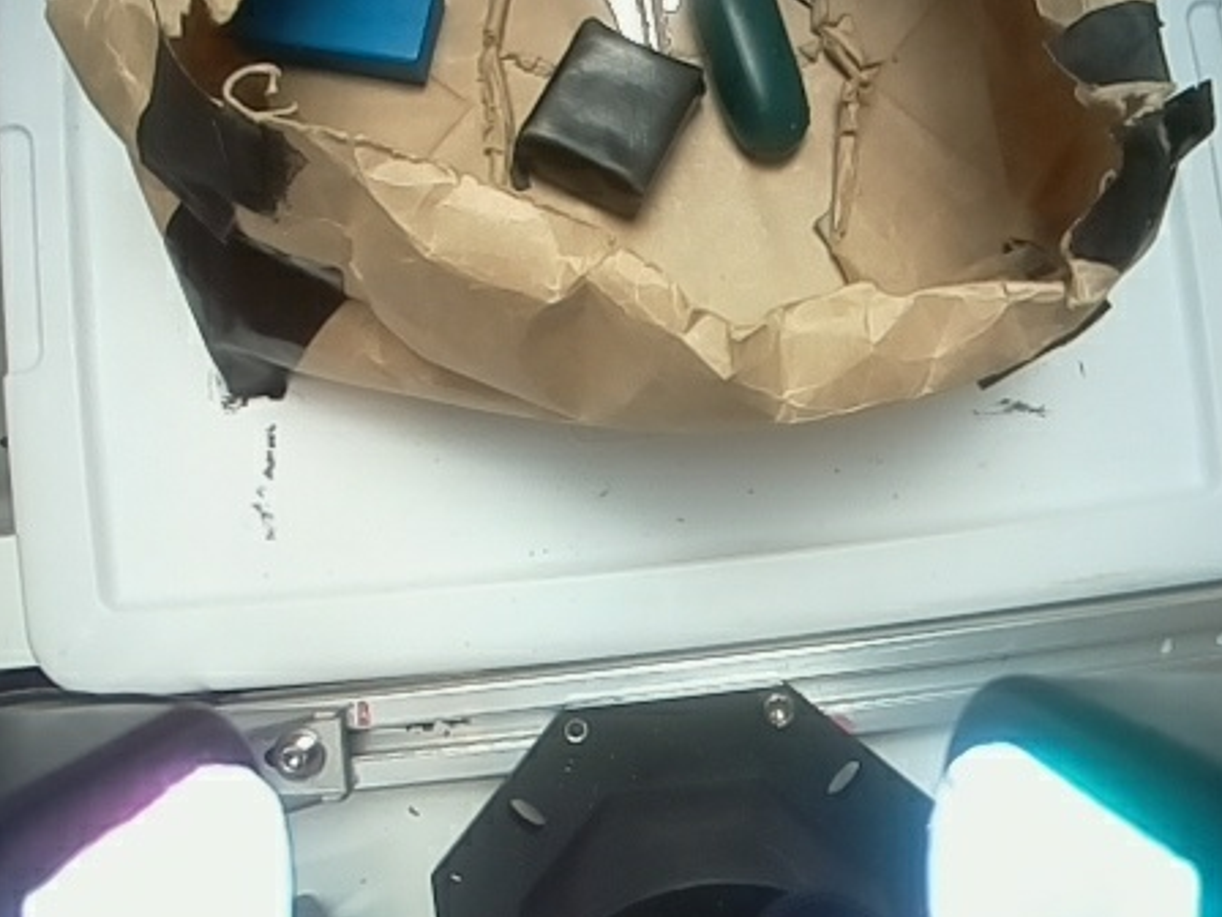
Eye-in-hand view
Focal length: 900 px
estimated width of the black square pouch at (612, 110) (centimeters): 4.1
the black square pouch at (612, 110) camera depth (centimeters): 27.2
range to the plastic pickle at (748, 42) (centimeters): 27.1
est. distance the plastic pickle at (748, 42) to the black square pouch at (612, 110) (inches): 1.8
